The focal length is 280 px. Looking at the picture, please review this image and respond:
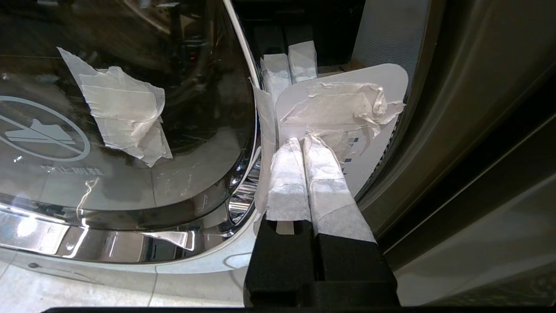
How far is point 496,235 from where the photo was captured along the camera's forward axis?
221mm

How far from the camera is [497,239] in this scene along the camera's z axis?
0.225 metres
